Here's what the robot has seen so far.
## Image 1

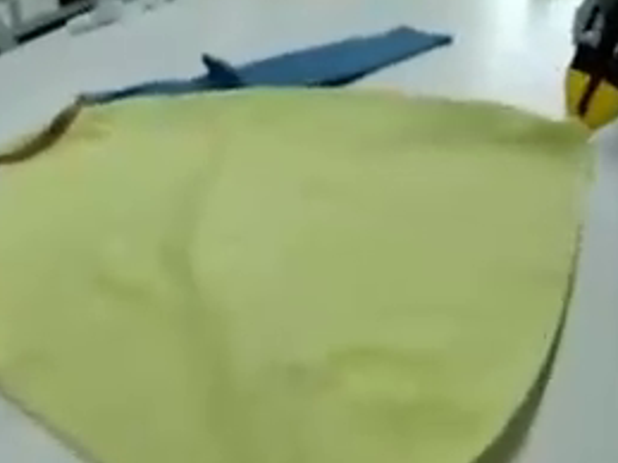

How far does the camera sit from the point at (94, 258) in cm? about 23.8 cm
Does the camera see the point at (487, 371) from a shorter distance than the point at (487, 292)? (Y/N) Y
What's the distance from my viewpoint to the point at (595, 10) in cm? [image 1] about 30.4 cm
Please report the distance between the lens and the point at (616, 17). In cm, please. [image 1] about 29.5 cm
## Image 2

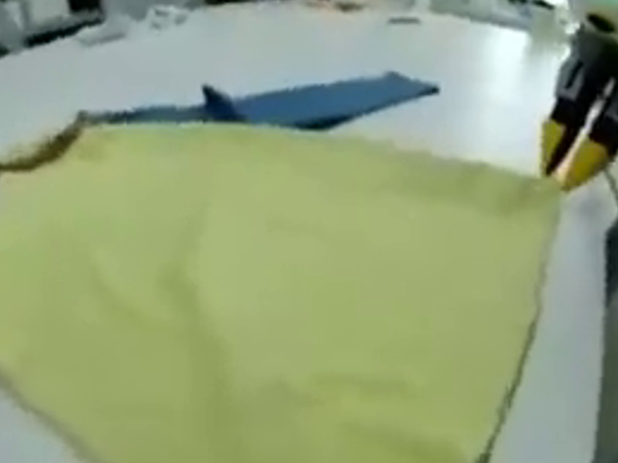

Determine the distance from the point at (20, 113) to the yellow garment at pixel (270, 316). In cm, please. about 50.1 cm
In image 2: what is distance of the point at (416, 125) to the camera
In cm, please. about 50.7 cm
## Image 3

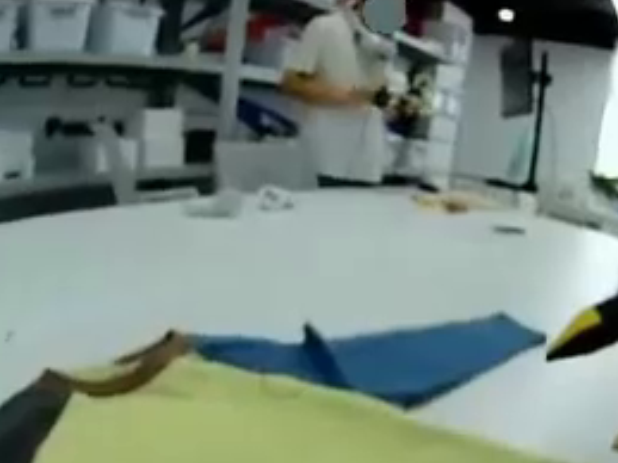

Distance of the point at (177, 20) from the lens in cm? about 297.8 cm
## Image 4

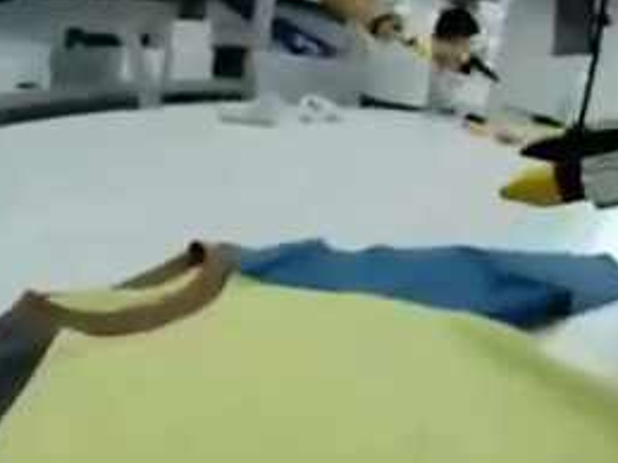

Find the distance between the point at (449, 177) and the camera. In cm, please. about 74.2 cm
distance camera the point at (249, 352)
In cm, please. about 24.4 cm
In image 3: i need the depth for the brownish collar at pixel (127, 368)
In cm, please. about 38.9 cm
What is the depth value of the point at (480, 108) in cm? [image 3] about 555.7 cm
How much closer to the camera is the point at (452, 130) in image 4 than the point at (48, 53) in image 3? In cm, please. 43.8 cm
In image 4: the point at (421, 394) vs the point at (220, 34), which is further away the point at (220, 34)
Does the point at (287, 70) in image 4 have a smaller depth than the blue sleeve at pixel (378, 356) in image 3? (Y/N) N
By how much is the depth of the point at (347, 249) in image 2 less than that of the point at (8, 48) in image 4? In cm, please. 147.8 cm
